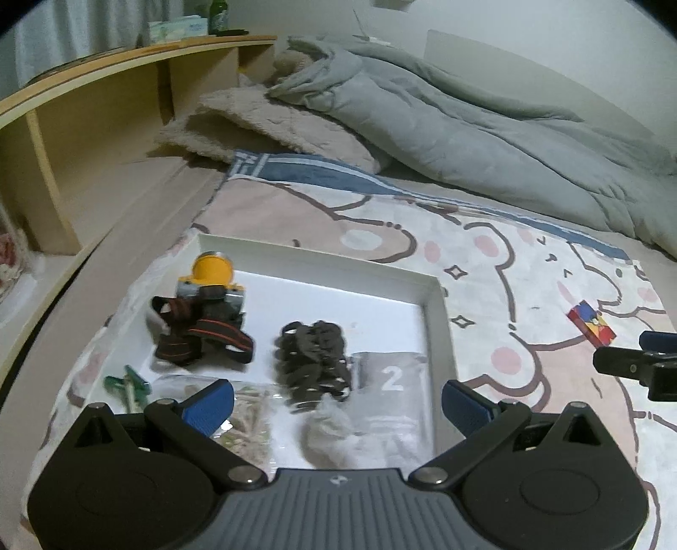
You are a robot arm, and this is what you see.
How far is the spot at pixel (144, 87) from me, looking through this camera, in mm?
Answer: I'd estimate 616 mm.
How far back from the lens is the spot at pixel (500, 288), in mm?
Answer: 434 mm from the camera.
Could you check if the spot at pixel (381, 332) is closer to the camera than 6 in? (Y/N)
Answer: N
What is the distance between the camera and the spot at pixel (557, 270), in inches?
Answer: It's about 18.5 in away.
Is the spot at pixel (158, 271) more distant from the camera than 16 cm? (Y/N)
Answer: Y
